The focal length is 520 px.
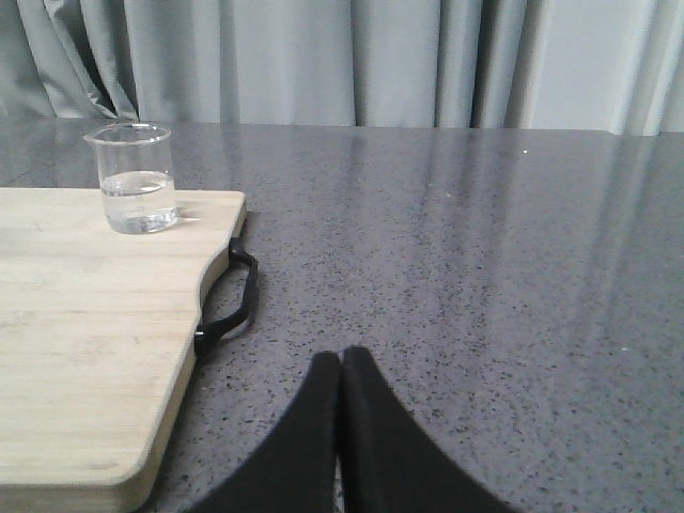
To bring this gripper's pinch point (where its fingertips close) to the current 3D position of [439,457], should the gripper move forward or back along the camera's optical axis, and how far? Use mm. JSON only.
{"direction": "back", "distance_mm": 44}

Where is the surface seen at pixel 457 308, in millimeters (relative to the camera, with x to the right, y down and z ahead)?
(65, 36, 302)

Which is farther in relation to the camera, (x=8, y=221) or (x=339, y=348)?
(x=8, y=221)

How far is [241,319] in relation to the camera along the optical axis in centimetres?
26.4

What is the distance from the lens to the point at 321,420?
3.29 inches

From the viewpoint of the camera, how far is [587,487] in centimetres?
19.3

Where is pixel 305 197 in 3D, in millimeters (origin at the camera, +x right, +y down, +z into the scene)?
(-36, -43, 462)

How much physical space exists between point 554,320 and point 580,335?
0.02m

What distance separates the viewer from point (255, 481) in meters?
0.07

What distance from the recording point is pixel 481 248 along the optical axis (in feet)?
1.24

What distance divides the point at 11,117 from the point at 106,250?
528 mm

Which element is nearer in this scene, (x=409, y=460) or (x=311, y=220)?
(x=409, y=460)

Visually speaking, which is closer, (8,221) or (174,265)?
(174,265)

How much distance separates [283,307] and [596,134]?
23.44 inches

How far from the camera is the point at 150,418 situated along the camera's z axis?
189mm

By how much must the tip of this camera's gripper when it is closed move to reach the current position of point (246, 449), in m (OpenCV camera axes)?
(-0.038, 0.046, 0.083)

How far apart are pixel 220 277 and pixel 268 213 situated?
0.367 feet

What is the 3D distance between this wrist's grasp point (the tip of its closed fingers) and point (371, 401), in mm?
29

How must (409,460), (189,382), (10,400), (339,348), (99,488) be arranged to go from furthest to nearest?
(339,348) > (189,382) > (10,400) > (99,488) > (409,460)

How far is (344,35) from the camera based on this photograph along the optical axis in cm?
68.0

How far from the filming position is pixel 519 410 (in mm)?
228

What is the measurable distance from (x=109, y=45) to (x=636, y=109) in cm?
69.6

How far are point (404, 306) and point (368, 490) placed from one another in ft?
0.78

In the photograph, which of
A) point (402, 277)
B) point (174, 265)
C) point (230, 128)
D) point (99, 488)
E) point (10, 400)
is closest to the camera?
point (99, 488)

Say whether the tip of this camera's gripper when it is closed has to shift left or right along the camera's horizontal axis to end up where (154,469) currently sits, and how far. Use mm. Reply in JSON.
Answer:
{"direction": "left", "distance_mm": 66}

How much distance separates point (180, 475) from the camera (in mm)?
189

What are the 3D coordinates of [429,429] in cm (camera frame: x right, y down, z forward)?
(3.4, 7.5, 21.6)
